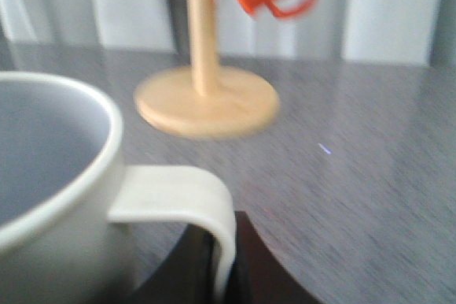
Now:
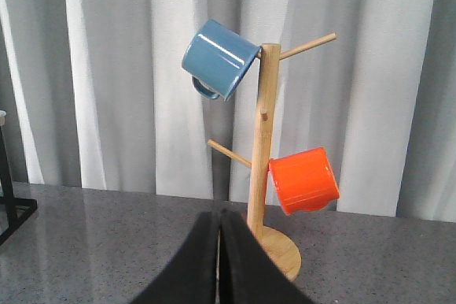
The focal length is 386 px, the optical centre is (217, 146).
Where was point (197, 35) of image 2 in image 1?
out of view
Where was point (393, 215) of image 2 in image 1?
[425, 61]
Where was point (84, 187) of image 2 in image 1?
[6, 37]
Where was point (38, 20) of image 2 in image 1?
out of view
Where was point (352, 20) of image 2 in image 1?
out of view
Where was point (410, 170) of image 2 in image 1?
out of view
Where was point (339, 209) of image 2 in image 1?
[346, 58]
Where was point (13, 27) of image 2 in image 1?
out of view
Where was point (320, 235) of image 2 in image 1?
[313, 81]
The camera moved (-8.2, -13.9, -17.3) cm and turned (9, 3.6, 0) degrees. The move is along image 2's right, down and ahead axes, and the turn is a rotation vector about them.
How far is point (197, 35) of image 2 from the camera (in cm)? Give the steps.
In image 1: out of view, so can't triangulate
Depth ≈ 43.0 cm
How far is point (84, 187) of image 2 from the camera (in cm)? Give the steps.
In image 1: (6, 37)
Lens distortion: small
With the camera's turn undone = (6, 37) rotated by (-9, -3.6, 0) degrees = (-19, 97)
Parallax in x = -19 - 84 = -103 px
Pixels from centre = -19 - 217 = -236 px
Depth = (focal length · move right - pixels from centre · move ahead) / parallax = (386 · (-8.2) - (-236) · (-17.3)) / (-103) = (-3165.2 - 4082.8) / (-103) = -7248 / (-103) = 70.4 cm
